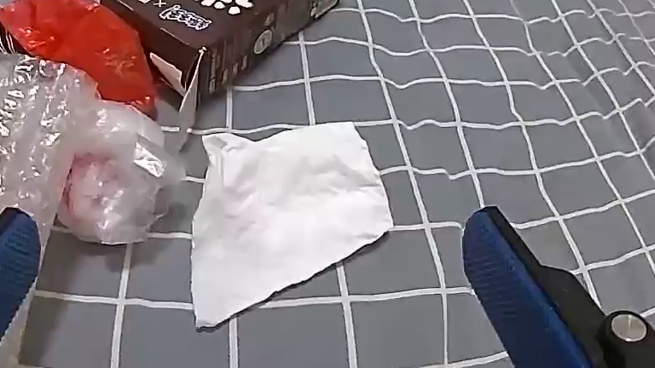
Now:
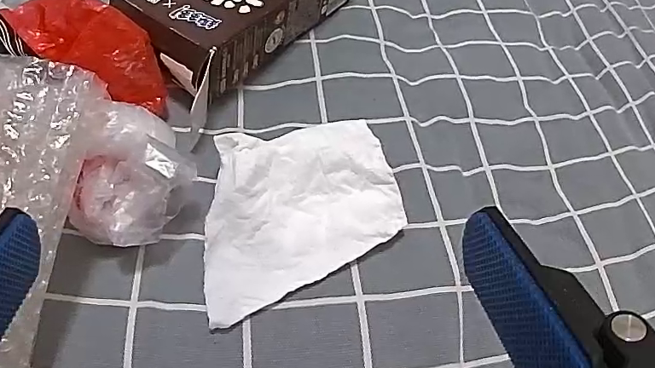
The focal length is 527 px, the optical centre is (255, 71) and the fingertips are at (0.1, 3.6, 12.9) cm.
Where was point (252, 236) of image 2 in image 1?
[239, 236]
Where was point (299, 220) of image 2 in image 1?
[286, 220]
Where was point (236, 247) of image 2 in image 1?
[223, 246]
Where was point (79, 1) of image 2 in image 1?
out of view
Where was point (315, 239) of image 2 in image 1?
[301, 240]
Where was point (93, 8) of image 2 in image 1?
[84, 6]
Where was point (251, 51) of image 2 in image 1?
[240, 52]
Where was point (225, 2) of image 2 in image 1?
[215, 3]
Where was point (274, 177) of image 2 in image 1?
[261, 178]
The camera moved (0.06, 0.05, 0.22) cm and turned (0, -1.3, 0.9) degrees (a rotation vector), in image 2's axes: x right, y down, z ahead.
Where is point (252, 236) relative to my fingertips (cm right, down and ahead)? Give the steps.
Match in image 1: (239, 236)
Lens distortion: small
Without the rotation = (239, 236) rotated by (0, 1.3, -0.9) degrees = (254, 236)
Disparity in x = 254 - 252 = 2 px, too small to triangulate
Depth ≈ 23.2 cm
Right of the camera ≈ -0.2 cm
Down from the camera ≈ 7.5 cm
From the fingertips = (right, down, depth) - fingertips = (-0.2, 7.5, 23.2) - (0.1, 3.6, 12.9) = (-0.3, 3.9, 10.3) cm
Between the fingers? no
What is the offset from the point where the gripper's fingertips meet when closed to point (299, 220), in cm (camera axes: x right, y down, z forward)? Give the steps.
Match in image 1: (286, 220)
Lens distortion: small
Without the rotation = (286, 220) rotated by (0, 1.3, -0.9) degrees = (300, 220)
Disparity in x = 300 - 299 = 1 px, too small to triangulate
Depth ≈ 23.5 cm
Right of the camera ≈ 2.0 cm
Down from the camera ≈ 6.8 cm
From the fingertips = (right, down, depth) - fingertips = (2.0, 6.8, 23.5) - (0.1, 3.6, 12.9) = (1.9, 3.2, 10.6) cm
Between the fingers? no
